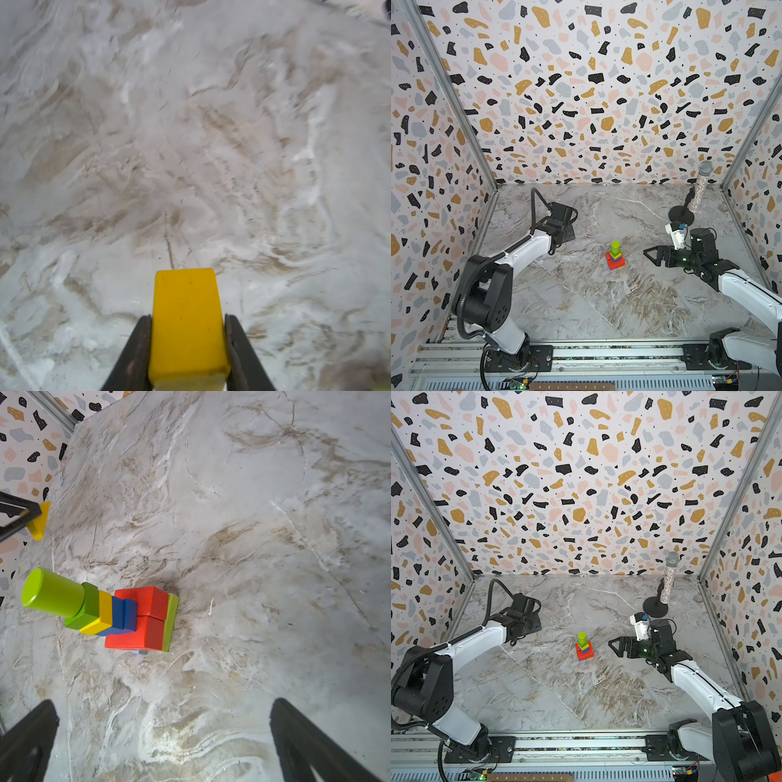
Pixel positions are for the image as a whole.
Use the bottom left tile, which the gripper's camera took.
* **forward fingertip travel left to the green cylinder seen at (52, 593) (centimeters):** 8.3
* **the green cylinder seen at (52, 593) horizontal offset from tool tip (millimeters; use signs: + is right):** -81
